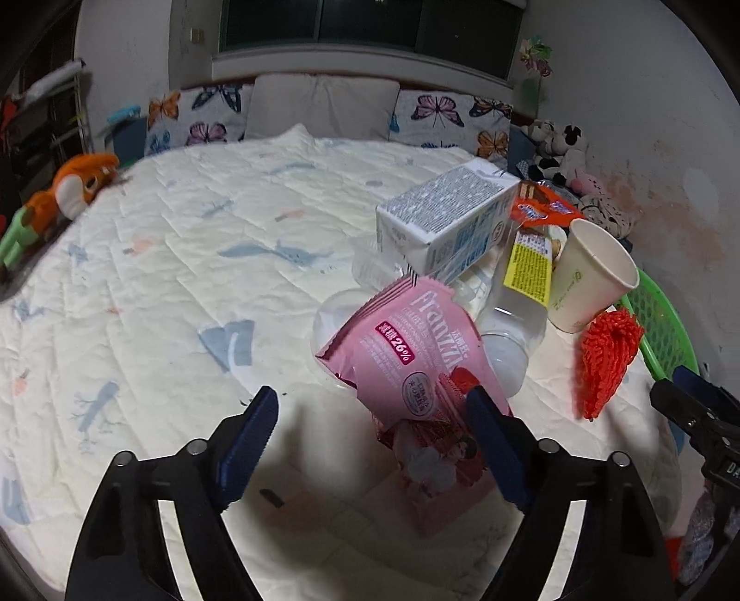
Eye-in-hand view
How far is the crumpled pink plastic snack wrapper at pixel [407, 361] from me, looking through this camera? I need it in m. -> Approximately 0.122 meters.
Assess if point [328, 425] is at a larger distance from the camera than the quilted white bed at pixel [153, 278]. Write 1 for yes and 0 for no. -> 0
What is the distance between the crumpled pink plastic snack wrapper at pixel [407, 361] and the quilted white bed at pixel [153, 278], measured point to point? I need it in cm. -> Approximately 23.3 centimeters.
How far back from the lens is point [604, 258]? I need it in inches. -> Approximately 7.3 inches.
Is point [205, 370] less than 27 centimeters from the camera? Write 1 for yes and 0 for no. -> 1
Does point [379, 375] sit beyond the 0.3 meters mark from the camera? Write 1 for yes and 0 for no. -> 0
